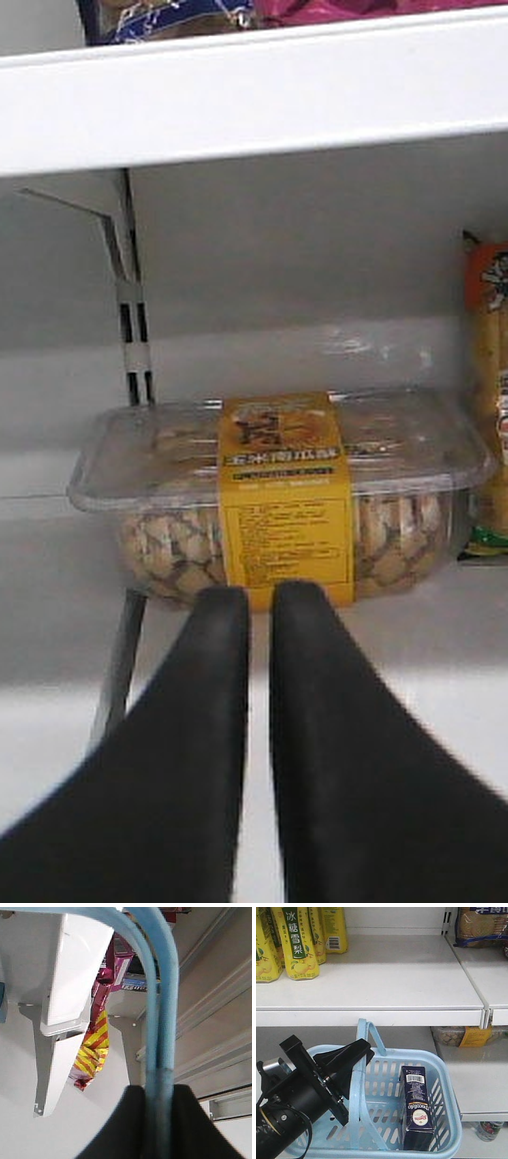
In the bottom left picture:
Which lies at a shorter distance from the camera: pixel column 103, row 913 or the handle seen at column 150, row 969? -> The handle seen at column 150, row 969
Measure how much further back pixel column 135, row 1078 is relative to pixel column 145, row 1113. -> Roughly 117.3 cm
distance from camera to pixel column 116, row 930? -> Roughly 13.5 cm
